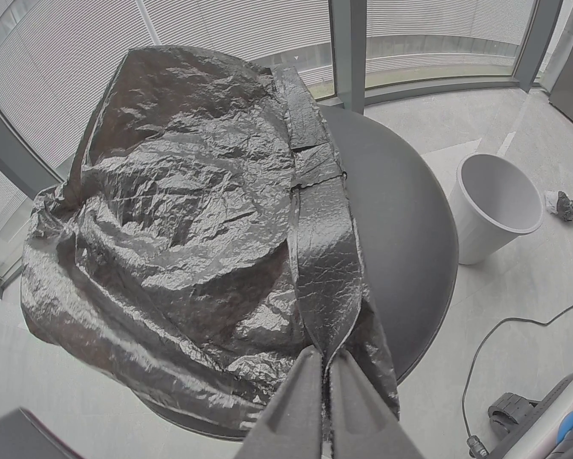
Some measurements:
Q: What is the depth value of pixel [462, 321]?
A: roughly 17.0 in
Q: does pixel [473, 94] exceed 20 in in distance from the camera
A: yes
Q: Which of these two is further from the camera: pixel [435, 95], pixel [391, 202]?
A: pixel [435, 95]
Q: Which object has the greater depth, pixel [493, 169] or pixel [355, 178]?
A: pixel [493, 169]
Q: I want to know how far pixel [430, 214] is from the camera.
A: roughly 5.3 in
